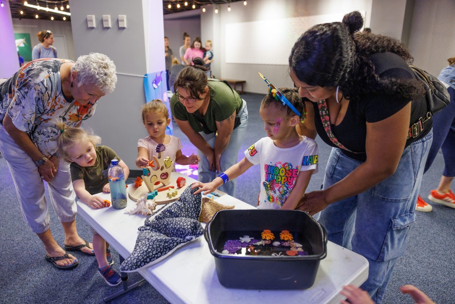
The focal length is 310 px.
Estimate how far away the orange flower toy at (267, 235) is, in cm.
104.4
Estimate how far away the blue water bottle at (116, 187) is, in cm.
138.3
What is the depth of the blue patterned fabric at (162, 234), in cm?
110.2
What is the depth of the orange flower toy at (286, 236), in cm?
103.5
